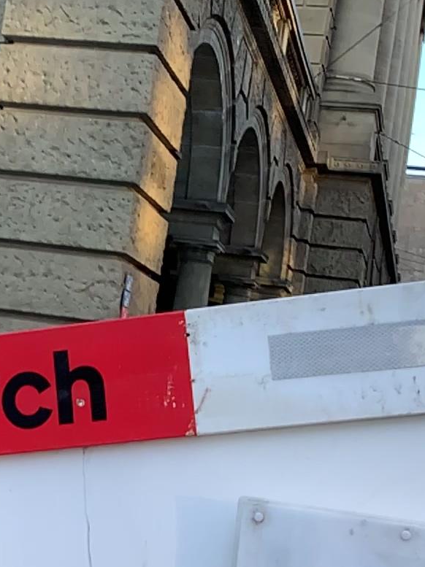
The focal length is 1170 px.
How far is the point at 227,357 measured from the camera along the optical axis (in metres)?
1.35

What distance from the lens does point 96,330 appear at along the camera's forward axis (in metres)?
1.40

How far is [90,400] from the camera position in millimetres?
1362

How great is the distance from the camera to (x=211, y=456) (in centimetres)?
135

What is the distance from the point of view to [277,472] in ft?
4.40

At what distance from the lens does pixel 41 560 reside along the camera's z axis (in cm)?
137

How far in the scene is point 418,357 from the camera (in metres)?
1.32
